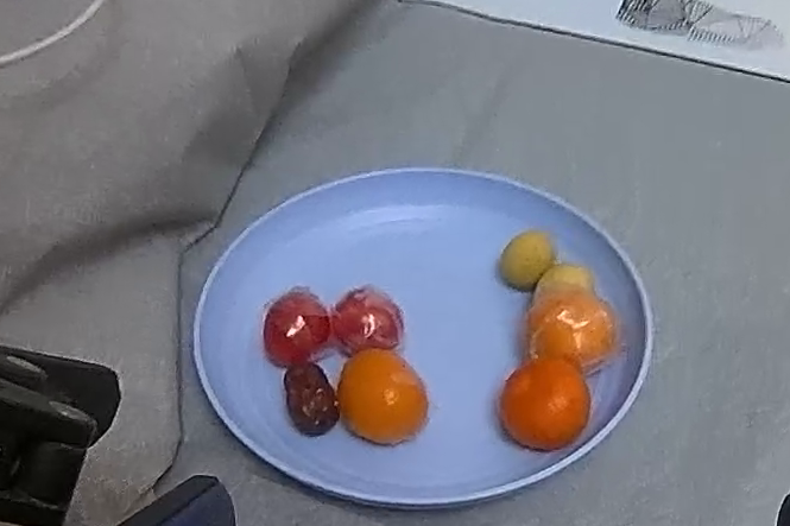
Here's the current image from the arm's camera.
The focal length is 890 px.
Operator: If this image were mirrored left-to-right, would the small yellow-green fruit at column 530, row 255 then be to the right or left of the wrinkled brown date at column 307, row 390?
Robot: Left.
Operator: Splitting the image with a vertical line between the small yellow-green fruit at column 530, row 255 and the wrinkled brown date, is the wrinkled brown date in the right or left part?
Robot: Left.
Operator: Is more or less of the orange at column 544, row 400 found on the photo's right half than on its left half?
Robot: More.
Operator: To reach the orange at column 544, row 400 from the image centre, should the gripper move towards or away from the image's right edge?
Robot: Towards.
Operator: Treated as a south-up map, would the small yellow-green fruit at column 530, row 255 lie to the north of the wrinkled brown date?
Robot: No.
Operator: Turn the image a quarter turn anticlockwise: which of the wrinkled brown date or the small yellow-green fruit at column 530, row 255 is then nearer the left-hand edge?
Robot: The small yellow-green fruit.
